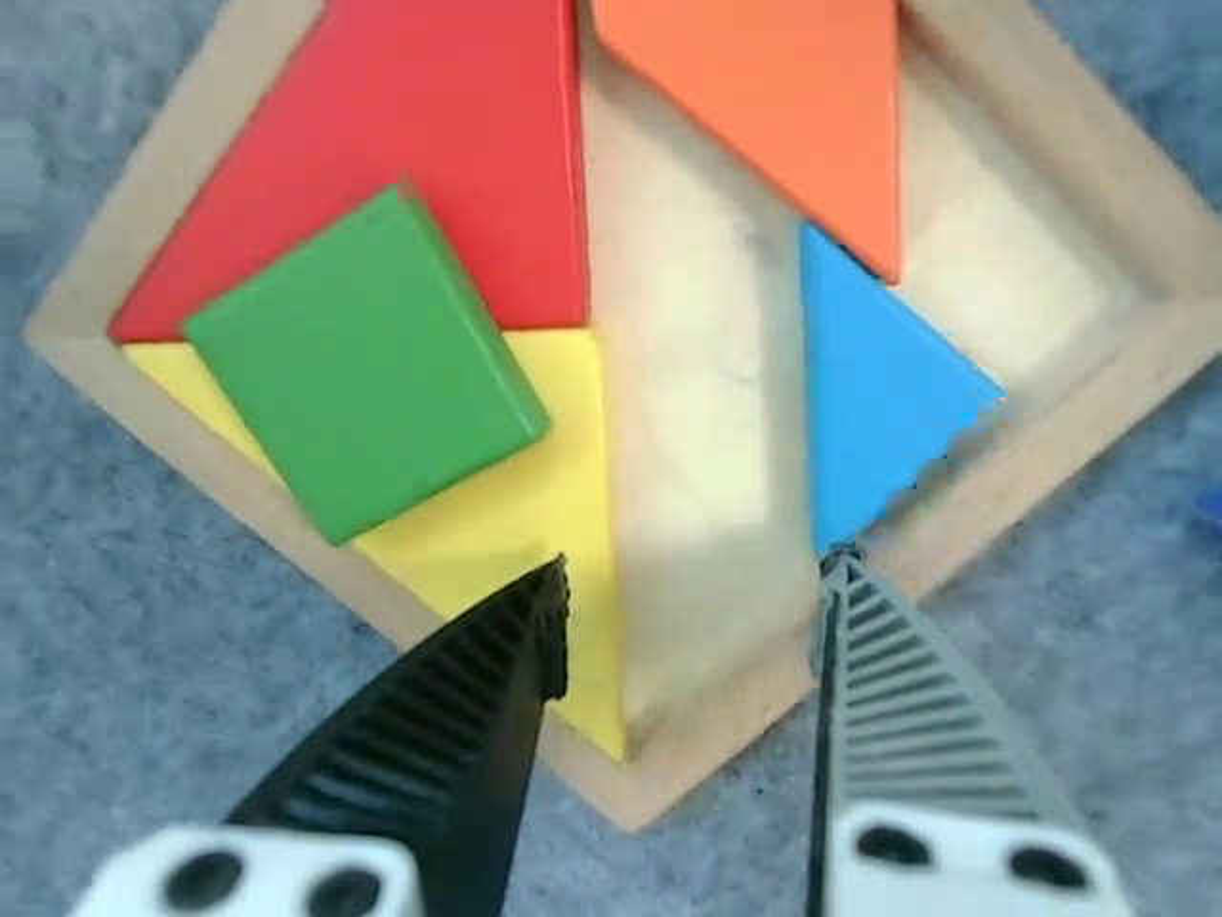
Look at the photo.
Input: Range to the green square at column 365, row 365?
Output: 10.9 centimetres
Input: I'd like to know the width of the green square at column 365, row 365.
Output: 3.5 centimetres
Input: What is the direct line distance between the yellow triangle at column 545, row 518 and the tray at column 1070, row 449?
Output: 7.0 centimetres
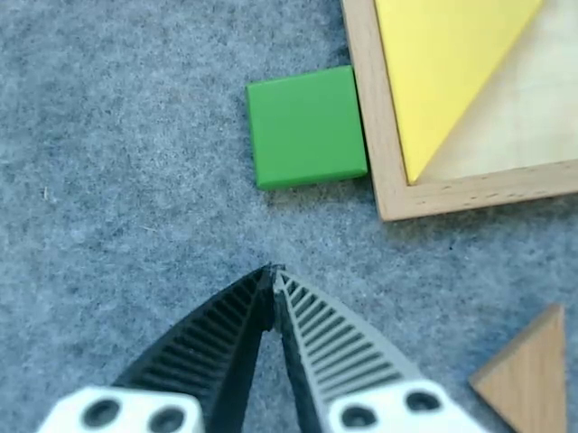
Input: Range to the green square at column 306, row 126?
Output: 12.3 centimetres
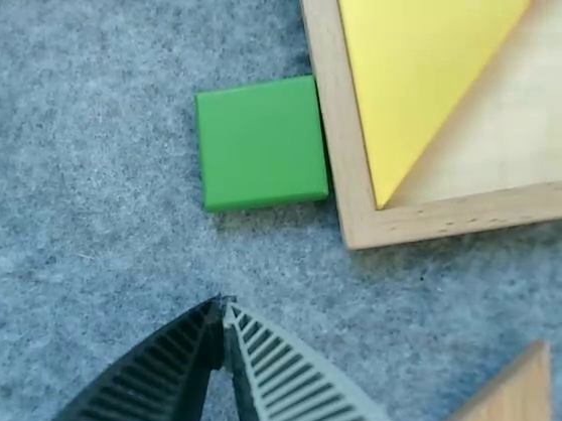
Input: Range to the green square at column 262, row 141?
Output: 12.3 centimetres
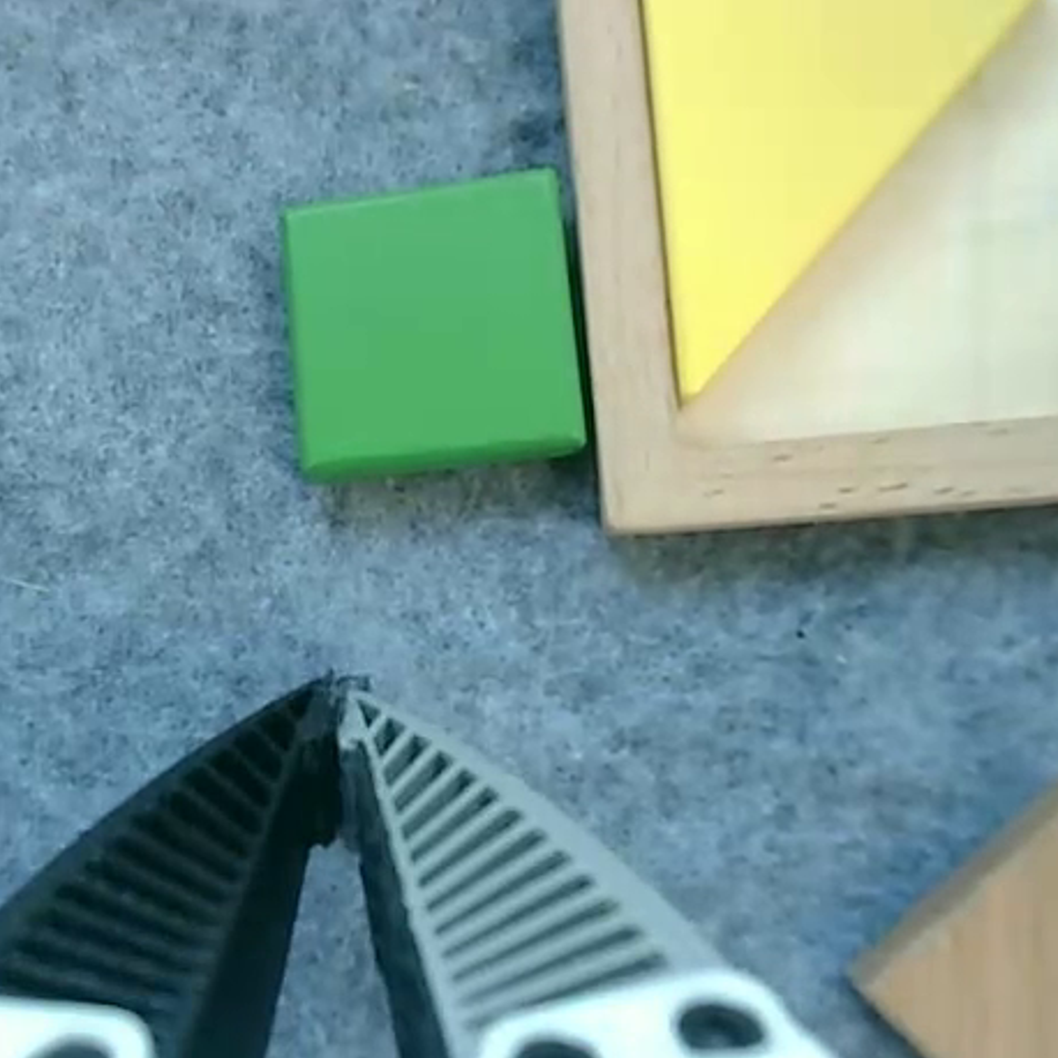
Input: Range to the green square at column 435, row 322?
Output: 12.3 centimetres
